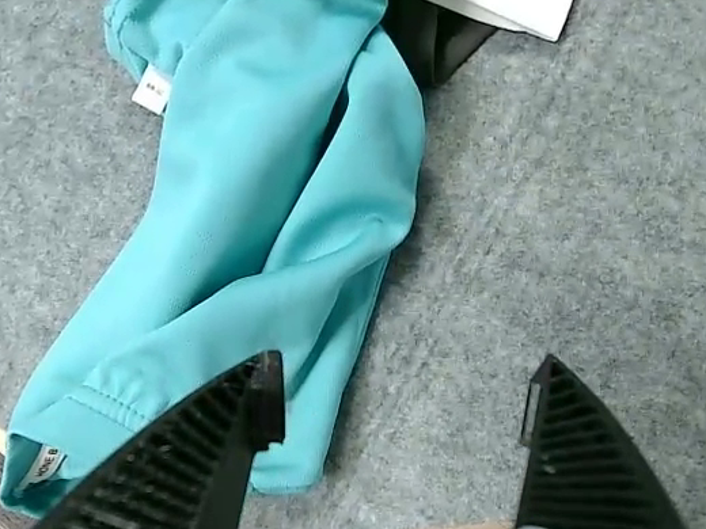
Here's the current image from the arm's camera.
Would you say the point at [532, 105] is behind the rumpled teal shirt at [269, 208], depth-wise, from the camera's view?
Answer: yes
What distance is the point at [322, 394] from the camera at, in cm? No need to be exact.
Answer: 25 cm.
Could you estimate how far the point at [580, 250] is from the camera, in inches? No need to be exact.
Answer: The camera is 10 in from the point at [580, 250].
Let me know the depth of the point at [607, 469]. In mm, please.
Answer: Approximately 96 mm.
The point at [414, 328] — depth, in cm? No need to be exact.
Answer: 26 cm or so.
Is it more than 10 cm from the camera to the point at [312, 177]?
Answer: yes
